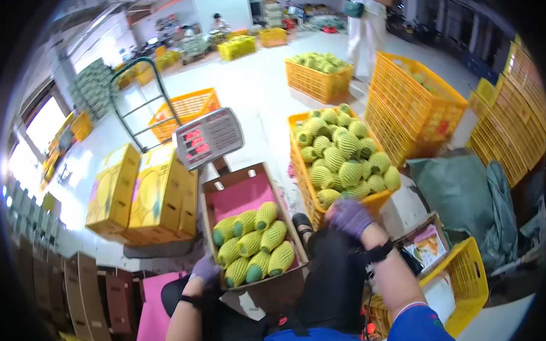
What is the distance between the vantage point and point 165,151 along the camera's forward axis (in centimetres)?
80.4

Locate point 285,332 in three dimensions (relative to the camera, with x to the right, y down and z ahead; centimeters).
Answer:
(2.5, 39.5, 30.9)

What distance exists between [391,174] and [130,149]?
1219 millimetres

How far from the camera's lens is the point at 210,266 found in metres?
0.436

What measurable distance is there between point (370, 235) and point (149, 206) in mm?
775

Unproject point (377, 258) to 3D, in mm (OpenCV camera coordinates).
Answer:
(221, 185, 304)

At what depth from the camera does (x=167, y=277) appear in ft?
1.965

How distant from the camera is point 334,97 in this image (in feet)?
4.810

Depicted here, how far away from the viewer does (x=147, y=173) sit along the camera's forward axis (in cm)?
72.0

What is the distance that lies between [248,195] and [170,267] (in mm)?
742

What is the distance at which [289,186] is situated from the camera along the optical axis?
1054 mm

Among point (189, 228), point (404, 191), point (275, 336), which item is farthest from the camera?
point (404, 191)

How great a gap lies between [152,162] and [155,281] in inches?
22.28

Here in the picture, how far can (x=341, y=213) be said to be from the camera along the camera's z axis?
377mm

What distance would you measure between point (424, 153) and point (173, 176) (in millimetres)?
1416

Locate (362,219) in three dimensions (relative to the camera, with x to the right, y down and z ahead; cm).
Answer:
(19.2, 10.4, 34.6)

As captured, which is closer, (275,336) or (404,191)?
(275,336)

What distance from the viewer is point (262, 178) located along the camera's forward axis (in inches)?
28.89

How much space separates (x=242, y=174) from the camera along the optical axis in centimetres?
73.1

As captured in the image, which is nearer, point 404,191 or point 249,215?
point 249,215

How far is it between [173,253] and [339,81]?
1766mm

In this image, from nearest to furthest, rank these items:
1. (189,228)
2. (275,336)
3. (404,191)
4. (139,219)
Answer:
(275,336)
(139,219)
(189,228)
(404,191)
